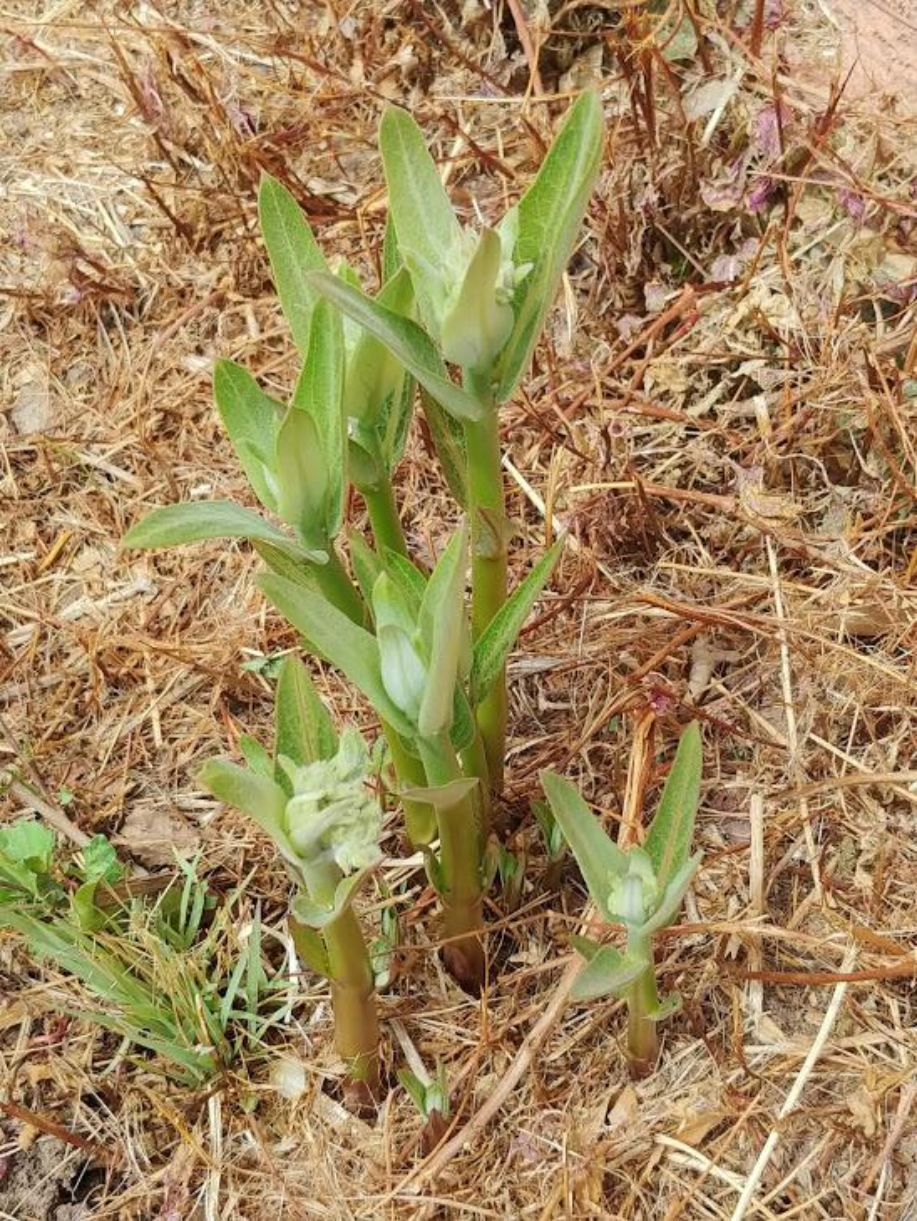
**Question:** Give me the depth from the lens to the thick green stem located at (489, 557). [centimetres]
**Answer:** 68.1 centimetres.

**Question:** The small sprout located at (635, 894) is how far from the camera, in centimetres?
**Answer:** 64.1 centimetres.

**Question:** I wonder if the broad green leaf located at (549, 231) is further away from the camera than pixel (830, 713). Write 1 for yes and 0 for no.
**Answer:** 0

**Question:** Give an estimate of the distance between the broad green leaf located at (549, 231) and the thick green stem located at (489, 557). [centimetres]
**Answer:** 11.4 centimetres.

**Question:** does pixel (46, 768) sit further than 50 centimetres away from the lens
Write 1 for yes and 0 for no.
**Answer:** 1

